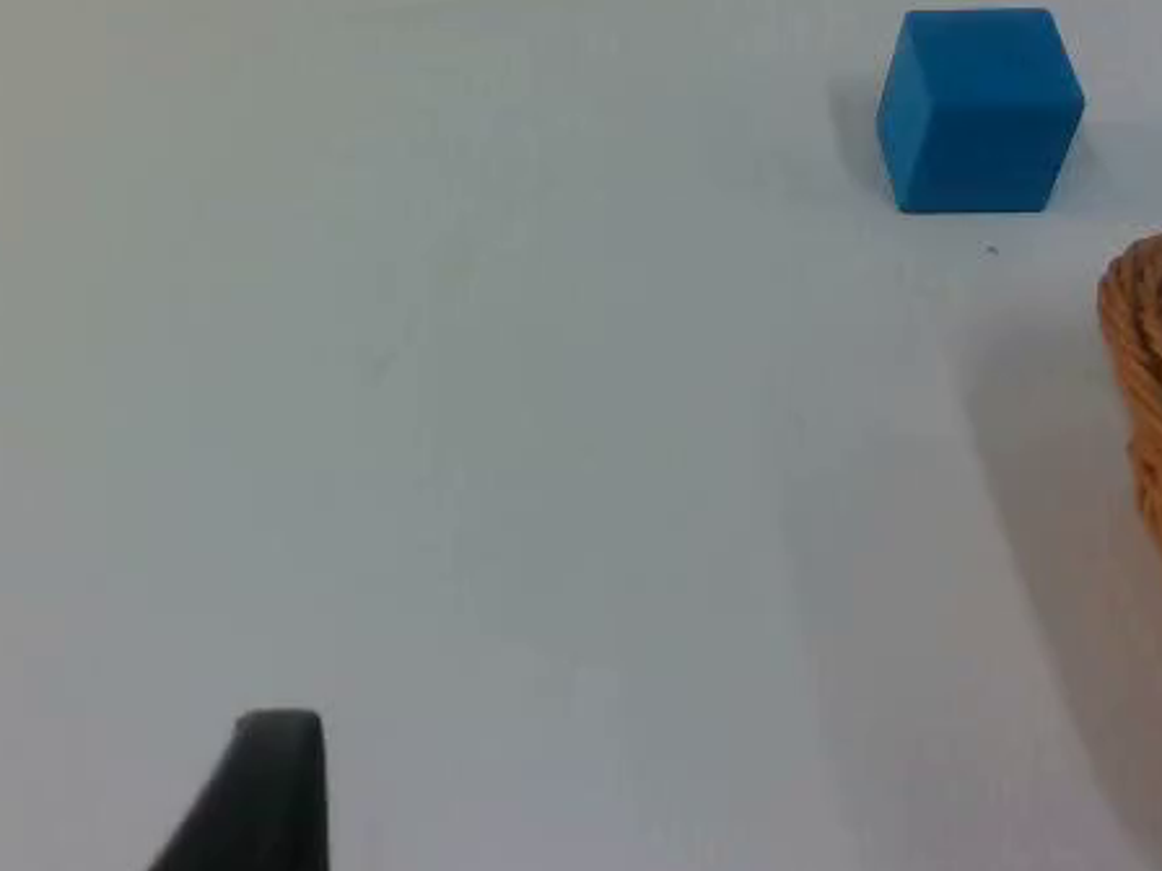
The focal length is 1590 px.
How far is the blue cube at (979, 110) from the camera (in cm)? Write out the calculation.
Actual size ≈ 6.7 cm
Edges: (880, 110), (1082, 110)
Size in pixels = 1082 - 880 = 202 px
Depth = focal length · actual size / size in pixels = 1590 · 6.7 / 202 = 52.7 cm
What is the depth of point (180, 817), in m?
0.41
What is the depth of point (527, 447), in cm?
48.9
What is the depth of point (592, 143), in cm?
58.0
